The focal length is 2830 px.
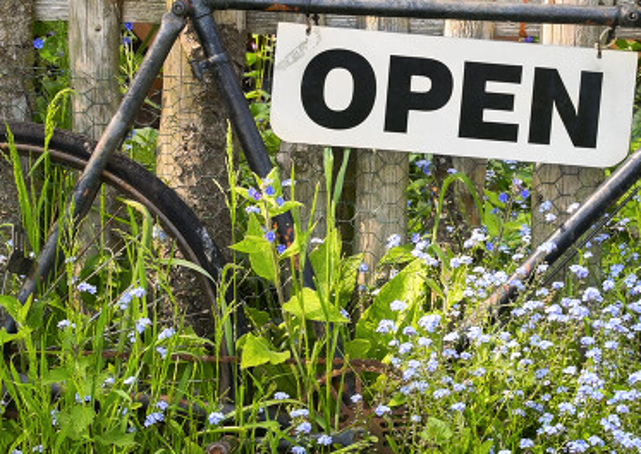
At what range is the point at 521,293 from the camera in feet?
19.3

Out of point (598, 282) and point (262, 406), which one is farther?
point (598, 282)

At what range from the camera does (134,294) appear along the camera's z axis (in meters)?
5.54

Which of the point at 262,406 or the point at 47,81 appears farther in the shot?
the point at 47,81

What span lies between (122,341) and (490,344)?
2.44 ft

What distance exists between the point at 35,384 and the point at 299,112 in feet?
3.54

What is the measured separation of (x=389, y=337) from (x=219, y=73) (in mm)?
654

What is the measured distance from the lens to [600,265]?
21.5 feet

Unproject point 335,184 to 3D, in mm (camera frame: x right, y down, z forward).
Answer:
(35, -96, 6467)

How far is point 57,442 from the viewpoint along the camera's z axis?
5270 millimetres

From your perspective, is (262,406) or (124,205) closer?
(262,406)

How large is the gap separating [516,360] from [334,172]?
1117 mm

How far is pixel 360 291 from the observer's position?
20.6 ft

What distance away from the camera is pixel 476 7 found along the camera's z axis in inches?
232

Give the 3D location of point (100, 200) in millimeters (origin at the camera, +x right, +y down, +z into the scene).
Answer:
(-482, -58, 6223)

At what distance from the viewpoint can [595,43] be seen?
20.8 ft

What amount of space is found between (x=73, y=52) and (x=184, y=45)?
271 millimetres

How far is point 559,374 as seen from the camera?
561cm

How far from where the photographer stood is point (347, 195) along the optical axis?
664cm

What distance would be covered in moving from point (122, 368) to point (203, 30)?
728 millimetres

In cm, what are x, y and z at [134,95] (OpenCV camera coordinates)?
(-38, -27, 582)
